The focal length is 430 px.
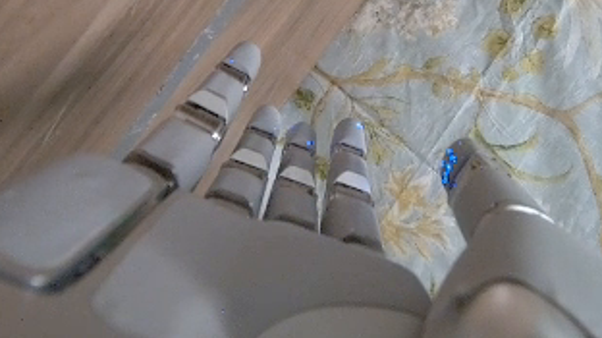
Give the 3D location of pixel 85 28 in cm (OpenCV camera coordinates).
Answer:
(-9.3, -5.7, 18.7)

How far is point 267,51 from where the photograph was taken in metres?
0.367

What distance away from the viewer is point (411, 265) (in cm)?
50.6

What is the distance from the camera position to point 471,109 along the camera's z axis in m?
0.480

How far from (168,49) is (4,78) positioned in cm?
9.0

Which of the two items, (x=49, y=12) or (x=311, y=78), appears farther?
(x=311, y=78)

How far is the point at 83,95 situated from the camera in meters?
0.217

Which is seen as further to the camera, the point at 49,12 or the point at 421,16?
the point at 421,16

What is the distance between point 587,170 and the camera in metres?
0.450

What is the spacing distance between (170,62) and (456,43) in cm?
35.4

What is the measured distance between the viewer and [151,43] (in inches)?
9.11

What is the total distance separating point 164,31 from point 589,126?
444mm

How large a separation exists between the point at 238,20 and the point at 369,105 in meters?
0.255

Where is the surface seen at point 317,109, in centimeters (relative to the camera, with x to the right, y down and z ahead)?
(2.1, -7.0, 52.7)

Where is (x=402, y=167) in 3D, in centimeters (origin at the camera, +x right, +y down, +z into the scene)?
(12.1, -0.4, 50.2)

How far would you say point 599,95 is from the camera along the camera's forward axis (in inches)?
17.44

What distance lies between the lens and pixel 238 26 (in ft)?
0.967

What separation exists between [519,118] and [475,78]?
0.211ft

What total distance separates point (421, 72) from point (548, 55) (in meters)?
0.140

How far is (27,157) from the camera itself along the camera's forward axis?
0.214 m
